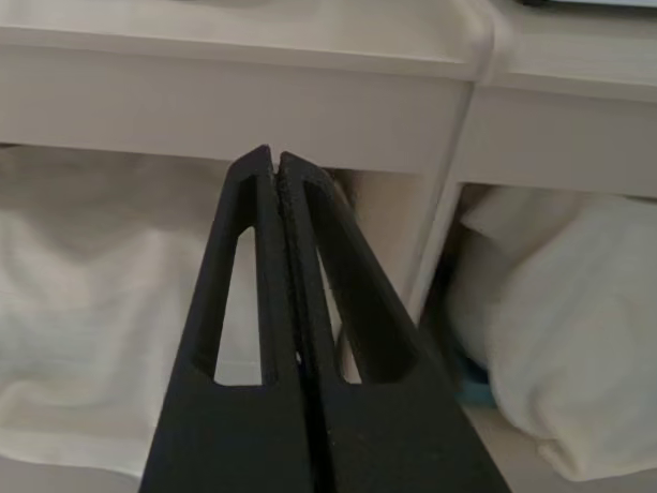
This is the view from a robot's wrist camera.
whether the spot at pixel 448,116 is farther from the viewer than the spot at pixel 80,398 Nope.
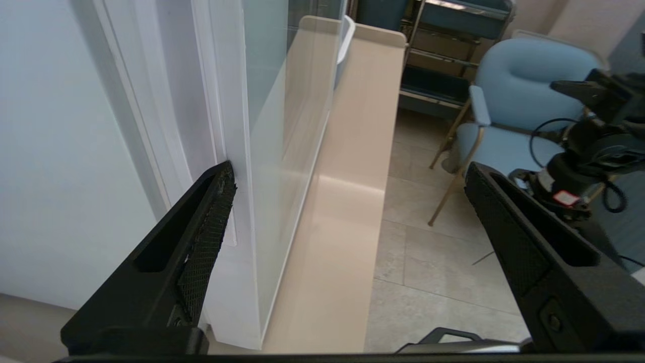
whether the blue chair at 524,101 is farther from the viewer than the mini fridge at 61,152 Yep.
